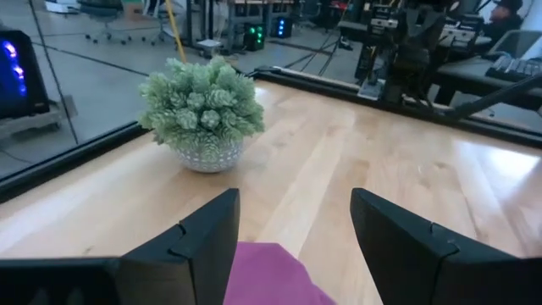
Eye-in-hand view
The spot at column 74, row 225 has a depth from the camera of 275 mm.
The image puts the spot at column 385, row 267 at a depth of 80 mm.
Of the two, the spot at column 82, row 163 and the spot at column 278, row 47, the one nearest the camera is the spot at column 82, row 163.
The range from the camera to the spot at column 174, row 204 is 317 mm.
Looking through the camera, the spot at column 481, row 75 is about 861 mm away.
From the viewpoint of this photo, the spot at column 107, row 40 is 4152 mm away.
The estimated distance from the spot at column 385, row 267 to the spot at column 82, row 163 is 401 mm.
